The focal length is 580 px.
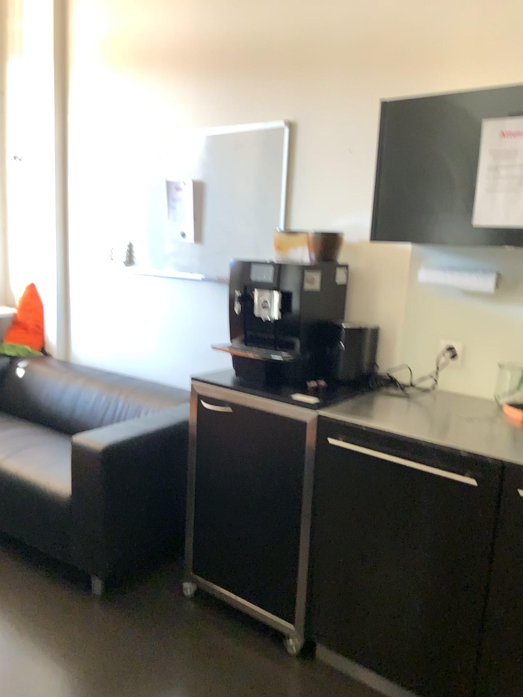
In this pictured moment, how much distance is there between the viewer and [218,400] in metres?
2.12

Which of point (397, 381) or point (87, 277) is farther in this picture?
point (87, 277)

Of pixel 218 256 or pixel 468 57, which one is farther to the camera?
pixel 218 256

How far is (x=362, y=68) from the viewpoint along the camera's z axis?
2258 millimetres

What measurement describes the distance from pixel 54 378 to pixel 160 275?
0.90 m

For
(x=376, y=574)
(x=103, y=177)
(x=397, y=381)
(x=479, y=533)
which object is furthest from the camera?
(x=103, y=177)

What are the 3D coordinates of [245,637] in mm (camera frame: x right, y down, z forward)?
(-63, 1052, 2100)

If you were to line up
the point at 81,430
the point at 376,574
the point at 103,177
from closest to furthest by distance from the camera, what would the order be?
the point at 376,574, the point at 81,430, the point at 103,177

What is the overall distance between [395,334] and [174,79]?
1693 mm

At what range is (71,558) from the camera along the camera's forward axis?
7.61 ft

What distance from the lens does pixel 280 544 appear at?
6.59 feet

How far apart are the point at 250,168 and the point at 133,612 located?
6.28 ft

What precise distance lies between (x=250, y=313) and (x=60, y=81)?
87.2 inches

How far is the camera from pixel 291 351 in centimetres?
212

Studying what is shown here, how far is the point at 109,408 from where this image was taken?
2.96 m

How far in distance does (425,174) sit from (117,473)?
1.53 metres

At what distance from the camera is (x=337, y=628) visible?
1.90 meters

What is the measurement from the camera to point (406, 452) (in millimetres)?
1660

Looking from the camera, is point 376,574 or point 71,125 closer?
point 376,574

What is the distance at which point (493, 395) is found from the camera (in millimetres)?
2086

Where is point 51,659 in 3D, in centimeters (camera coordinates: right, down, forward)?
(-71, 105, 195)

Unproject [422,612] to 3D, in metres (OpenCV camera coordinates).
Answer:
(0.46, 0.77, 1.68)

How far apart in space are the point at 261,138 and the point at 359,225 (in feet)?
2.08
